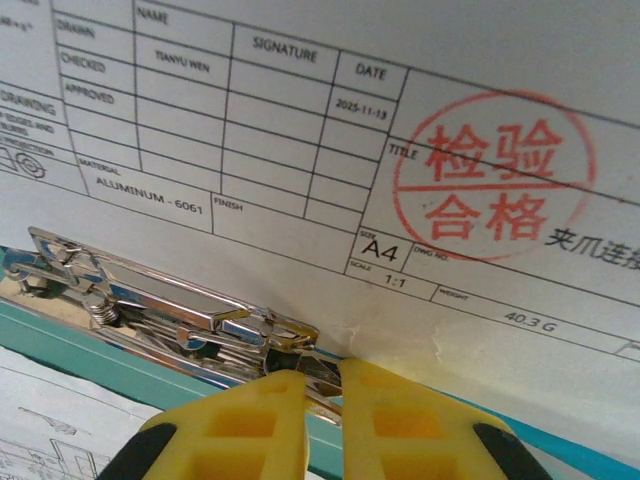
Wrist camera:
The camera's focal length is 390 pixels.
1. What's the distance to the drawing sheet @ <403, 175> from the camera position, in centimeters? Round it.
6 cm
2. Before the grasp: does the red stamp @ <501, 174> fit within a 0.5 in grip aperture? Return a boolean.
false
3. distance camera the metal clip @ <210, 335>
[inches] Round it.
4 in
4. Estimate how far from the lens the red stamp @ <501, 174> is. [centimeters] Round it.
5 cm
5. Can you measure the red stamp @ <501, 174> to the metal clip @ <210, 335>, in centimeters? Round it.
7 cm
